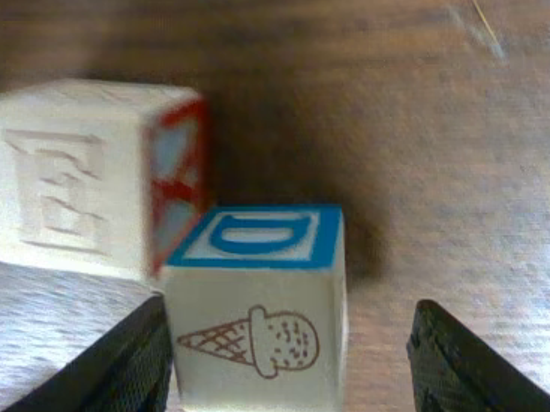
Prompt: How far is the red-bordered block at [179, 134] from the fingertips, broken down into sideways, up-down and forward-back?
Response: Left 2 centimeters / up 3 centimeters / forward 2 centimeters.

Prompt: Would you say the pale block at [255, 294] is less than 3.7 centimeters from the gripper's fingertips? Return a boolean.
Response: True

